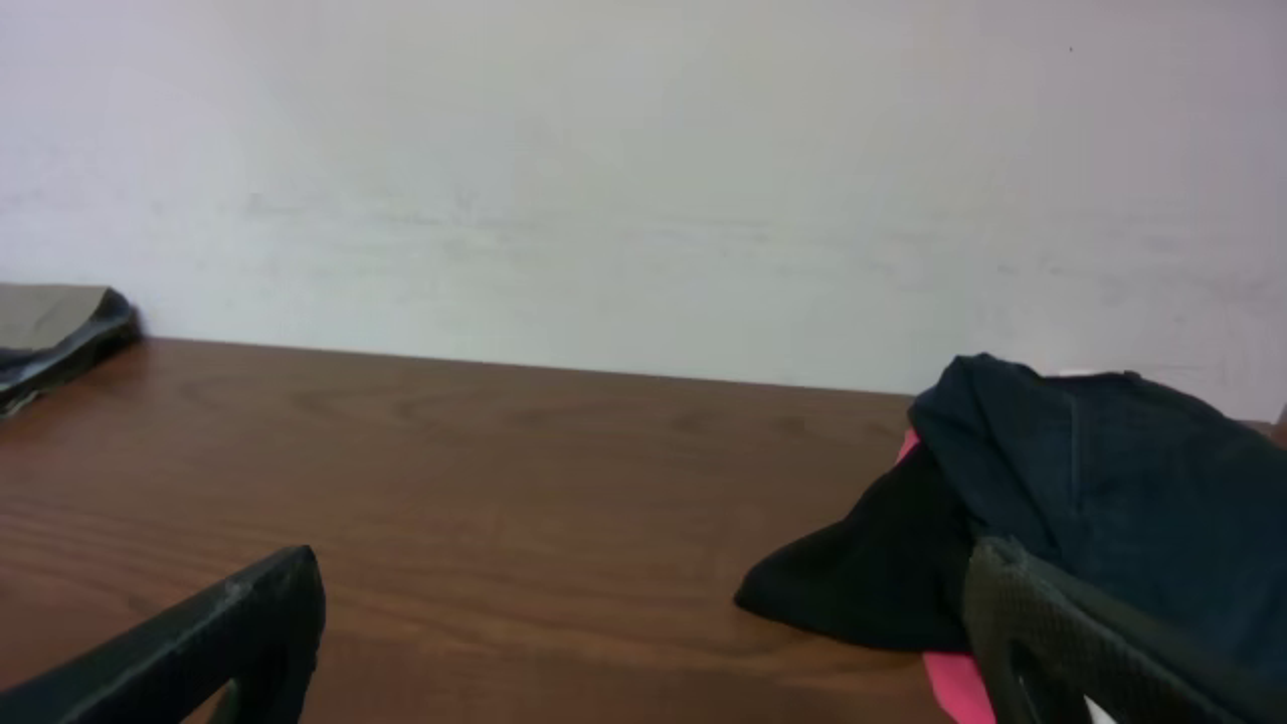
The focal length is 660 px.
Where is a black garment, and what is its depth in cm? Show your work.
Location: (859, 584)
Endpoints: (831, 525), (922, 648)
Size in the image = √((922 - 831)² + (648 - 525)²) = 153 px
Physical size ≈ 8.7 cm
Distance = focal length × physical size / size in the image = 660 × 8.7 / 153 = 37.5 cm
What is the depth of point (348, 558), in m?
0.39
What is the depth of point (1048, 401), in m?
0.47
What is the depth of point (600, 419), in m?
0.56
